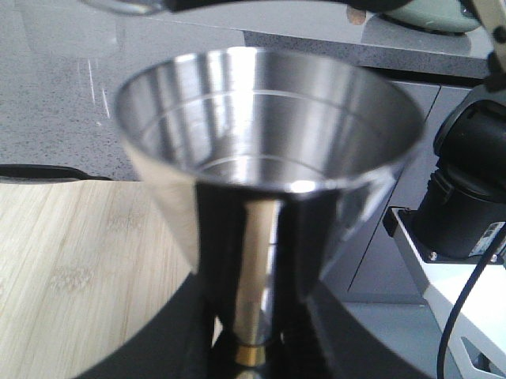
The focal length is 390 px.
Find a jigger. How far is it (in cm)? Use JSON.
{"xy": [264, 150], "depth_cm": 12.8}
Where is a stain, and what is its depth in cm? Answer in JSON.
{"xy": [69, 279], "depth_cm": 20.4}
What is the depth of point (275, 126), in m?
0.12
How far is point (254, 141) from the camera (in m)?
0.13
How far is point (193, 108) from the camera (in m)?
0.11
